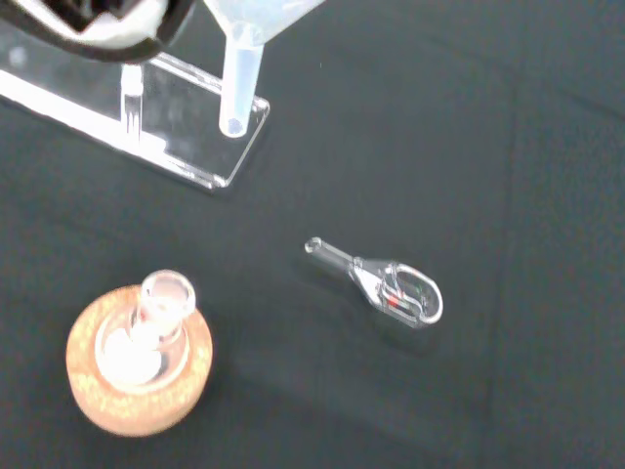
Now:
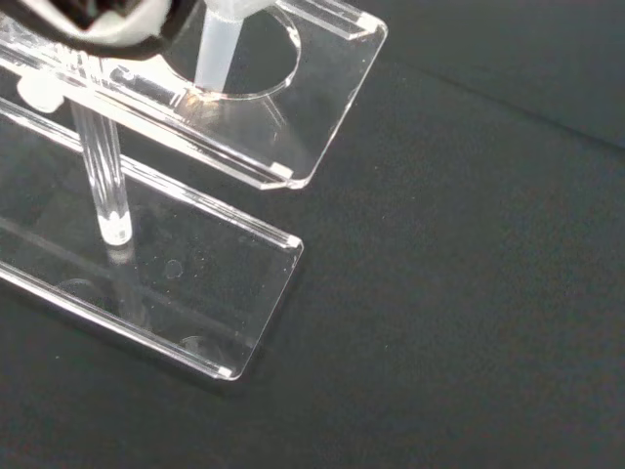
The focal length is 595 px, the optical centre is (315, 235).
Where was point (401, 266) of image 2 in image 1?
[342, 128]
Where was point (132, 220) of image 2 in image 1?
[141, 83]
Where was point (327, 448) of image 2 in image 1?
[291, 231]
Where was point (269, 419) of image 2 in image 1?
[249, 212]
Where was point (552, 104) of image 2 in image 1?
[452, 34]
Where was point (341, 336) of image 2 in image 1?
[299, 167]
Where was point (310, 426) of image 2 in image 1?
[279, 218]
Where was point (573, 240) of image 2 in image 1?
[467, 121]
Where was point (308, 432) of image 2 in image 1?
[277, 221]
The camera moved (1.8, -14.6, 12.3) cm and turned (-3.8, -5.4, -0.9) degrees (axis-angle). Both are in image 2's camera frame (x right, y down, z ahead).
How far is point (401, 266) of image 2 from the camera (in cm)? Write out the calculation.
In image 1: (342, 128)
Lens distortion: small
With the camera's turn undone = (342, 128) rotated by (3.8, 5.4, 0.9) degrees = (401, 86)
Disparity in y = 86 - 266 = -180 px
Pixels from centre = 86 - 235 = -149 px
Depth = (focal length * move down - pixels from centre * move ahead) / disparity = (595 * (-14.6) - (-149) * 12.3) / (-180) = (-8687 - (-1832.7)) / (-180) = -6854.3 / (-180) = 38.1 cm
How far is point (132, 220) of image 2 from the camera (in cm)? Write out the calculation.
In image 1: (141, 83)
Lens distortion: small
With the camera's turn undone = (141, 83) rotated by (3.8, 5.4, 0.9) degrees = (200, 42)
Disparity in y = 42 - 220 = -178 px
Pixels from centre = 42 - 235 = -193 px
Depth = (focal length * move down - pixels from centre * move ahead) / disparity = (595 * (-14.6) - (-193) * 12.3) / (-178) = (-8687 - (-2373.9)) / (-178) = -6313.1 / (-178) = 35.5 cm
